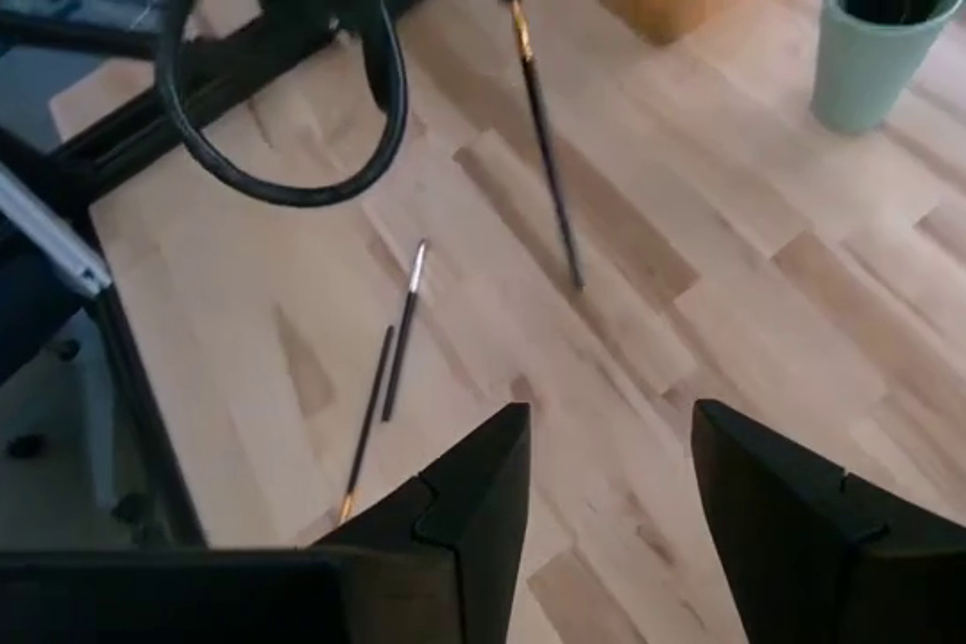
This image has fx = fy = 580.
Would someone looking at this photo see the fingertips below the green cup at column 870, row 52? Yes
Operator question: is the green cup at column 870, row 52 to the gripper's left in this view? No
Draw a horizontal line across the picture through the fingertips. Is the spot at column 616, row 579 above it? No
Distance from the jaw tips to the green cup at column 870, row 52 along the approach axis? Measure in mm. 301
